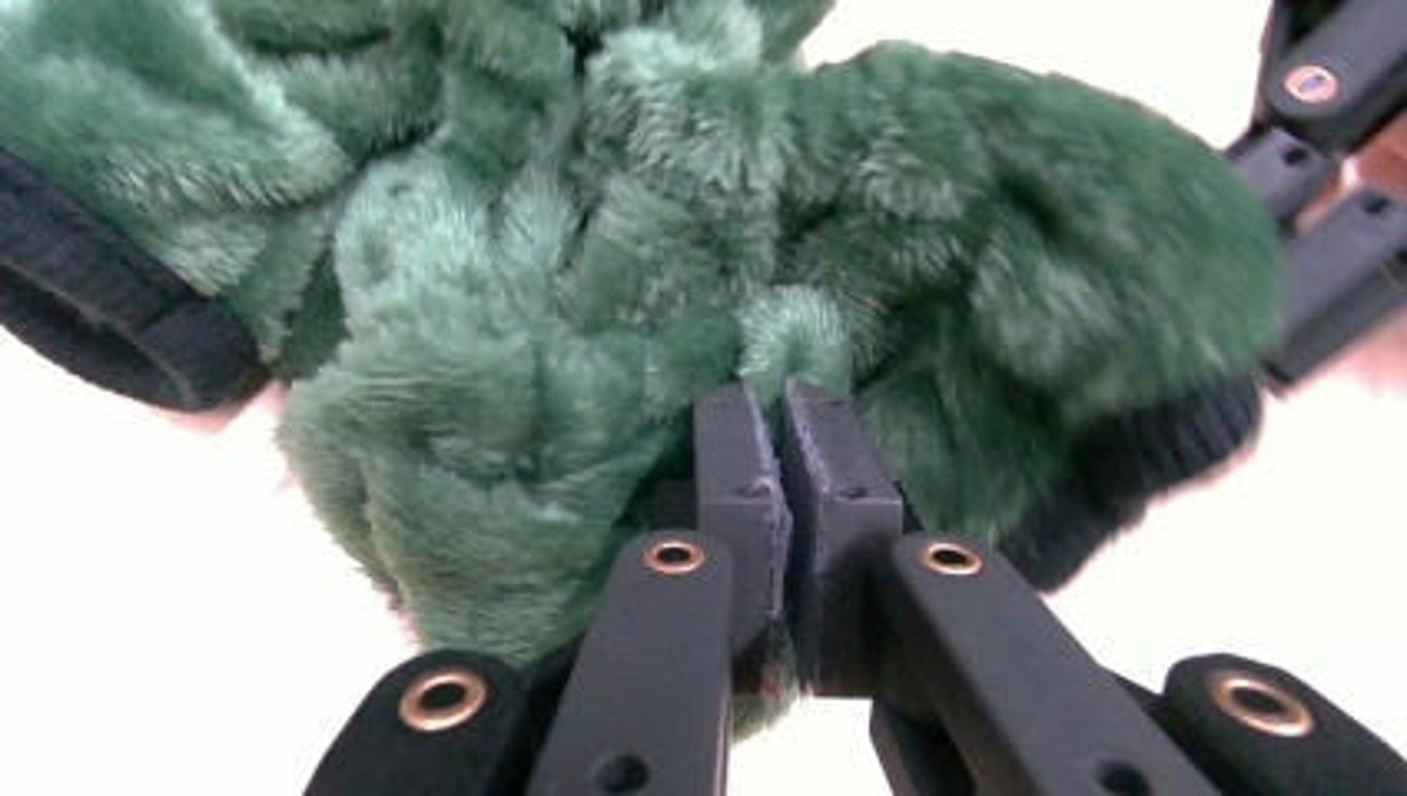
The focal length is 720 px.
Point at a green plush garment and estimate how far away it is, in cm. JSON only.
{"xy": [539, 213], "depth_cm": 10.8}
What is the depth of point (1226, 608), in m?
0.134
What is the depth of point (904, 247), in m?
0.102
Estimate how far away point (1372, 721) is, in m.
0.117
